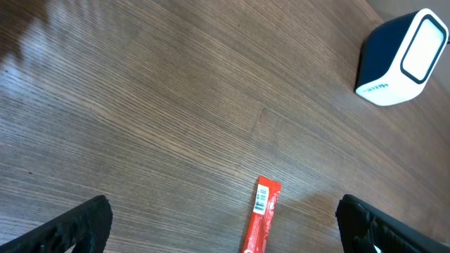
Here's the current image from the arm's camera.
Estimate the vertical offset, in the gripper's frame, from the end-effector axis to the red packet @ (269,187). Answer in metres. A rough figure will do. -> You'd move 0.12m down.
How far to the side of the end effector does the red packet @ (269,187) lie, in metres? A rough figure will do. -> For the red packet @ (269,187): 0.06m right.
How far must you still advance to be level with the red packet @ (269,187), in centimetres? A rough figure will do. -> 15cm.
